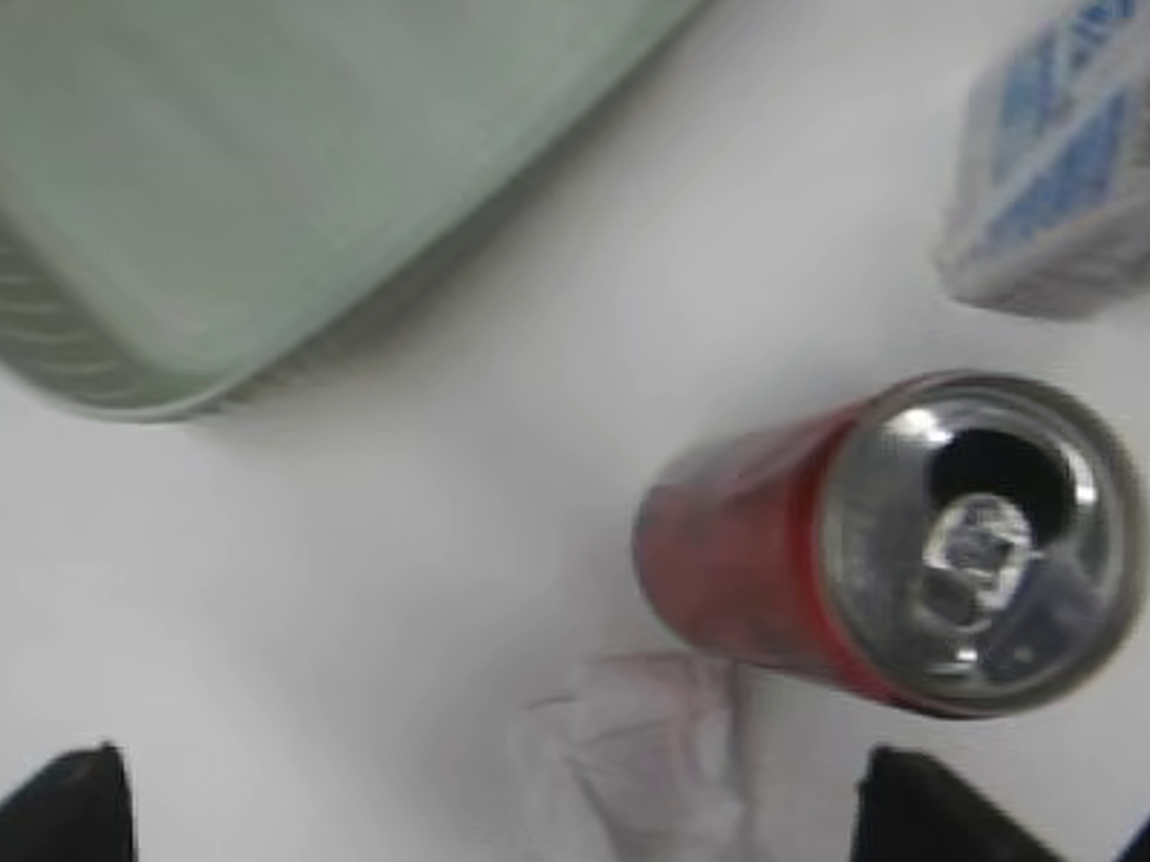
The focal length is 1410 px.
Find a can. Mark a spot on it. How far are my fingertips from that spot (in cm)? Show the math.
Where the fingertips would meet: at (488, 850), depth ≈ 12.0 cm
Can: at (926, 546), depth ≈ 22.0 cm
Ahead = object depth - fingertip depth = 22.0 - 12.0 = 10.0 cm
Right of the fingertips ≈ 7.0 cm
Down from the fingertips ≈ -2.1 cm
Total distance = sqrt(ahead^2 + right^2 + down^2) = sqrt(10.0^2 + 7.0^2 + (-2.1)^2) = 12.4 cm
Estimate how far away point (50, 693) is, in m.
0.35
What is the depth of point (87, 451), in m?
0.36
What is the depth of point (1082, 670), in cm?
21.8
